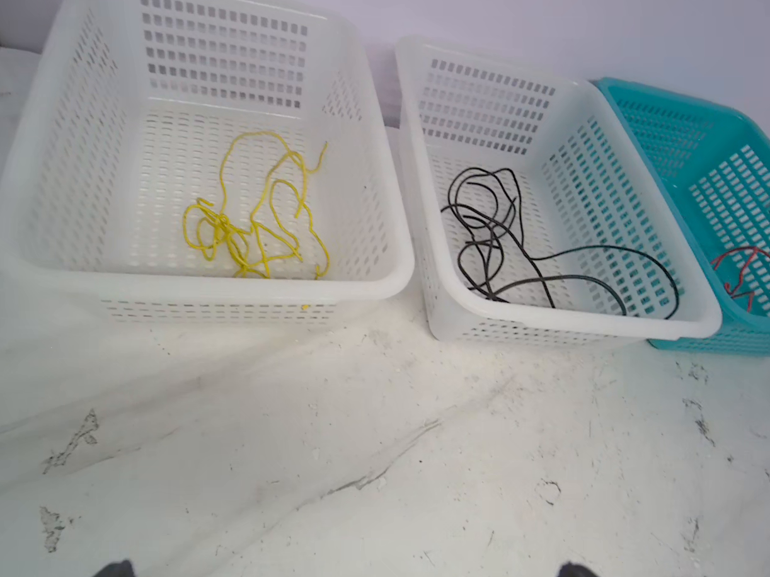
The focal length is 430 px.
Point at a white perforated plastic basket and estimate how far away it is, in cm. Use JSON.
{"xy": [174, 66], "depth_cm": 45.1}
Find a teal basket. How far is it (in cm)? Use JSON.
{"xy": [736, 194], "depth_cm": 58.5}
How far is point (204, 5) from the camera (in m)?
0.422
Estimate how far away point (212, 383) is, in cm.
34.1
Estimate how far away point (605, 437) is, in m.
0.406
